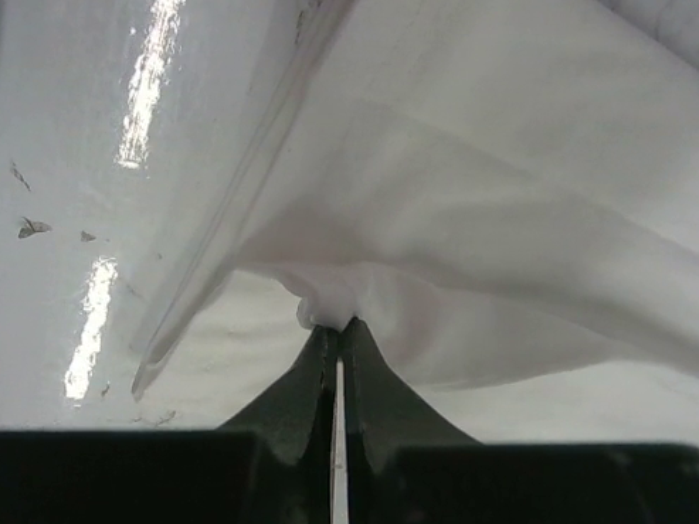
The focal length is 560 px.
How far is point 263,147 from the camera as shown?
0.148m

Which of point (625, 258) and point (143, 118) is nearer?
point (143, 118)

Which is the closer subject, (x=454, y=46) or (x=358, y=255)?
(x=454, y=46)

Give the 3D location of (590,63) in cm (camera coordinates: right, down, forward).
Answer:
(6.0, -5.0, 13.8)

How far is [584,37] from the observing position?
13.4 centimetres

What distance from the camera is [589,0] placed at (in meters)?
0.128

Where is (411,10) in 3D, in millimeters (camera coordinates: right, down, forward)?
(14, -58, 127)

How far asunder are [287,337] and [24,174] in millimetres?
92

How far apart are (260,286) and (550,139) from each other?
0.095 meters

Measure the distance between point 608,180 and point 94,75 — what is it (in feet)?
0.462

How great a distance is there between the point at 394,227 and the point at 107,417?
140 mm

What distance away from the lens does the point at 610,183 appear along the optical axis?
0.161 metres

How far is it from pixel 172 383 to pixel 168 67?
0.388 ft

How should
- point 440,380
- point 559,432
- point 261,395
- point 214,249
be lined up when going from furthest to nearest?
point 559,432 > point 440,380 > point 214,249 > point 261,395

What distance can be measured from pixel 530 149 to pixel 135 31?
0.105m

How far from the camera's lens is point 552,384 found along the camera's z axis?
21.6 cm

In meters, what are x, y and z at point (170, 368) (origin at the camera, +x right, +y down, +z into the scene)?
(-0.064, 0.038, 0.199)

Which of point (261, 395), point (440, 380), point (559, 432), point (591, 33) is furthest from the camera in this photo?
point (559, 432)

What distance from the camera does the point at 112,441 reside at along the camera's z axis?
3.4 cm

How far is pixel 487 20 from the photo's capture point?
0.426 feet

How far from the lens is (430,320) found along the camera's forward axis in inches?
7.34

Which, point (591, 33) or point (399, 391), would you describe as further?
point (591, 33)

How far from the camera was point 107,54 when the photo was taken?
12.9cm
